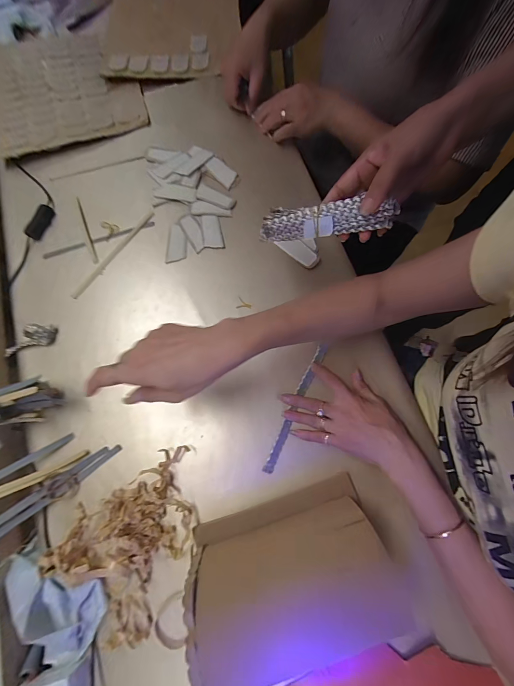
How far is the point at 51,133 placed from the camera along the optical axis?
558 mm

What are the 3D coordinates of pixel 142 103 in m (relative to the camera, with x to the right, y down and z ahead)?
(-0.213, -0.448, 0.578)

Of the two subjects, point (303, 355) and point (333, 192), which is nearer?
point (333, 192)

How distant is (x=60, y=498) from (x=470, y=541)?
19.23 inches

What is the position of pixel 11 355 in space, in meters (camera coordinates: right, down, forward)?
(-0.370, 0.019, 0.466)

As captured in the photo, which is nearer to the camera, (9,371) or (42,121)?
(9,371)

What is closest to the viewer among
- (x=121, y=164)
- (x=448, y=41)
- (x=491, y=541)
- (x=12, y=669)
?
(x=491, y=541)

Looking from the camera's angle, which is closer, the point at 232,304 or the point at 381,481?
the point at 381,481

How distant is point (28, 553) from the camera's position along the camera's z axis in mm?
395

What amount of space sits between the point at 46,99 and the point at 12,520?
71.2cm

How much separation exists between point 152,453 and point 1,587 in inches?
8.38

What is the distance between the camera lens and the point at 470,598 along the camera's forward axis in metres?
0.305

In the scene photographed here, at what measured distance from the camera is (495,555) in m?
0.254

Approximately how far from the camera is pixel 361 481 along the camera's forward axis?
0.392 m

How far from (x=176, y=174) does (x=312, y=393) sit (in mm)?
430

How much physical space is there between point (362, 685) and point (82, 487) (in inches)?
15.77

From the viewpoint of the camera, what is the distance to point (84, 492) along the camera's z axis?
41.2 cm

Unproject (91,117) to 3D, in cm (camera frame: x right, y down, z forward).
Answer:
(-30.6, -41.6, 57.2)

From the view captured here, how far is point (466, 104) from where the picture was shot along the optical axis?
0.291 metres

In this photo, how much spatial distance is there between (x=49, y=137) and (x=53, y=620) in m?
0.736

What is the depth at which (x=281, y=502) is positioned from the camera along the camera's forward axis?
38.4cm

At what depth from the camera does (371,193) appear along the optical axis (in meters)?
0.323

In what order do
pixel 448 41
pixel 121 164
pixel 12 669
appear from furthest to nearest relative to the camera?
1. pixel 121 164
2. pixel 448 41
3. pixel 12 669
